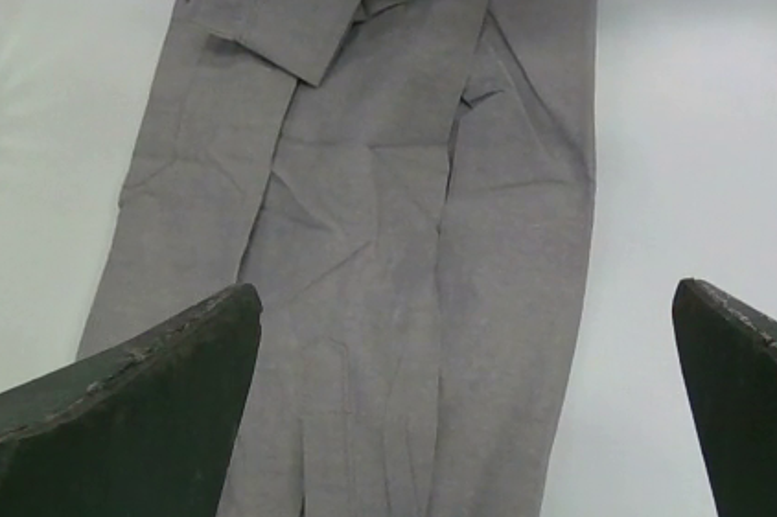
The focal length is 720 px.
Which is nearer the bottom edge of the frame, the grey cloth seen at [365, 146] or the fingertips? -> The fingertips are closer to the bottom edge than the grey cloth seen at [365, 146].
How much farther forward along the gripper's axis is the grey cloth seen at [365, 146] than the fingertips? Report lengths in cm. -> 17.4 centimeters.
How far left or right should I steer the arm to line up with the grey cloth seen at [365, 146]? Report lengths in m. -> About 0.051 meters to the left.
